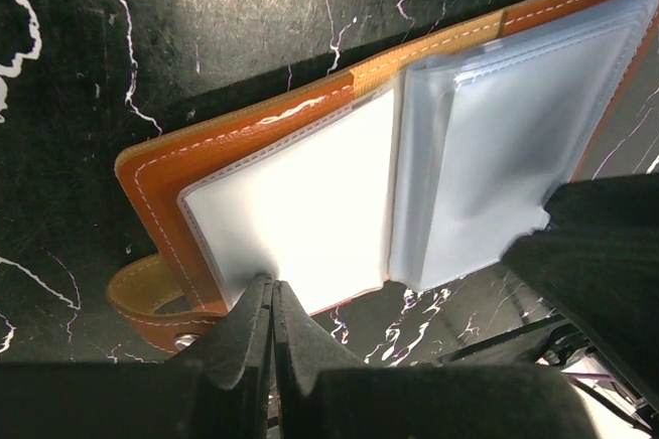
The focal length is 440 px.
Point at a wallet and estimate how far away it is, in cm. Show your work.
Position in the image: (375, 178)
Edges: (110, 283), (619, 89)
Apparent size = √((619 − 110)² + (283 − 89)²) = 545 px
True size ≈ 16.5 cm
Distance from the camera = focal length × true size / apparent size = 440 × 16.5 / 545 = 13.3 cm
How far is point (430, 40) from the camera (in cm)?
10.5
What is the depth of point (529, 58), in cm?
10.7
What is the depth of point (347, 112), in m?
0.109
